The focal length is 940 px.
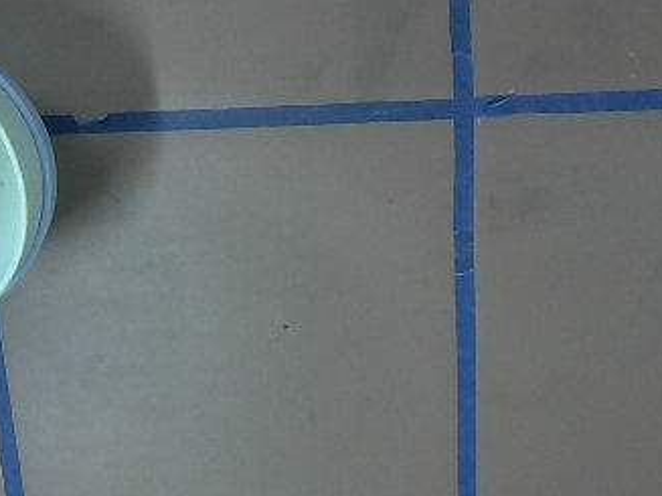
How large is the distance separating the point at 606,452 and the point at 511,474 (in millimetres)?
52

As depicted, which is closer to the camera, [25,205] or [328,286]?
[25,205]

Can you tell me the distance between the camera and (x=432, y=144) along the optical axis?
0.46m

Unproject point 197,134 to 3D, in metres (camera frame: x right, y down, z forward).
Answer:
(-0.065, -0.056, 0.465)

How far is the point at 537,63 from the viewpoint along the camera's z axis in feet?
1.46

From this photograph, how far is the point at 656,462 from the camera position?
493 millimetres

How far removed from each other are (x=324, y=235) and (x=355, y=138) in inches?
2.04

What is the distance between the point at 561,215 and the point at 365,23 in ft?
0.45

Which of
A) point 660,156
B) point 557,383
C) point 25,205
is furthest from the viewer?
point 557,383

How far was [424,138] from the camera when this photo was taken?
1.501 ft

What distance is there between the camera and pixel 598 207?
46.0cm

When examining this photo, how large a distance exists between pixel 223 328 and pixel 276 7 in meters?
0.17

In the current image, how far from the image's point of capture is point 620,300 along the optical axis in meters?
0.47

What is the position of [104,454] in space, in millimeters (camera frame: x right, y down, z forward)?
(-121, 111, 513)

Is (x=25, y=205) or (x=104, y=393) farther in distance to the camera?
(x=104, y=393)

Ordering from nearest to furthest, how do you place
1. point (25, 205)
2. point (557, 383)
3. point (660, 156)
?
point (25, 205) < point (660, 156) < point (557, 383)

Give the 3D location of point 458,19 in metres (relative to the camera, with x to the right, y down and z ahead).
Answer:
(0.061, -0.109, 0.442)

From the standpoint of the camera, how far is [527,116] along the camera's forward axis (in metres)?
0.45

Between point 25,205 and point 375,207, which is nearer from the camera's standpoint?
point 25,205

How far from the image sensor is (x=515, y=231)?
46.6 cm

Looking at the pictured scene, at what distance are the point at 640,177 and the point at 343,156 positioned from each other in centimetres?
14.8

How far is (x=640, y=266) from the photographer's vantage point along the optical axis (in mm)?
466

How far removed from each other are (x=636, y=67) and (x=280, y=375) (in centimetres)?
23.8
